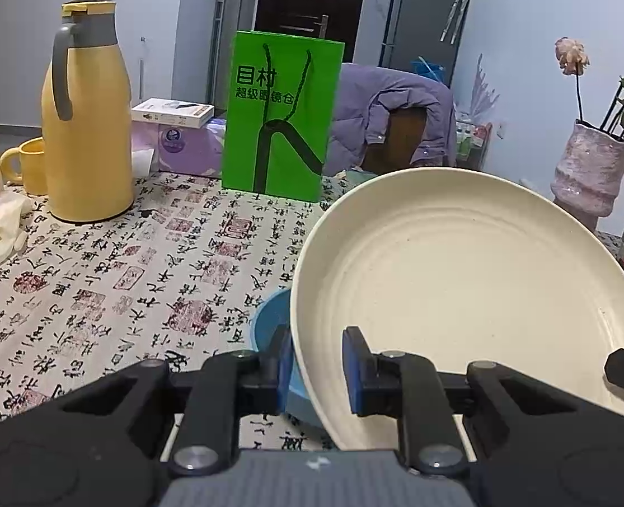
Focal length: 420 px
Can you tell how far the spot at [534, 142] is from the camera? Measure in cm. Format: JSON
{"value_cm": 158.8}
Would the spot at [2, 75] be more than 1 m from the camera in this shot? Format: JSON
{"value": true}
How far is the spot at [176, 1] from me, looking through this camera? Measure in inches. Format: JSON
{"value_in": 94.2}
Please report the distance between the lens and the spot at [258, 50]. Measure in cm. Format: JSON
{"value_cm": 61.6}
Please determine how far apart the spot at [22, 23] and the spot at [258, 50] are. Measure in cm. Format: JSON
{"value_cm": 326.5}
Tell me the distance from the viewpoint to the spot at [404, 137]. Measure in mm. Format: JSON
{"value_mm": 1329}
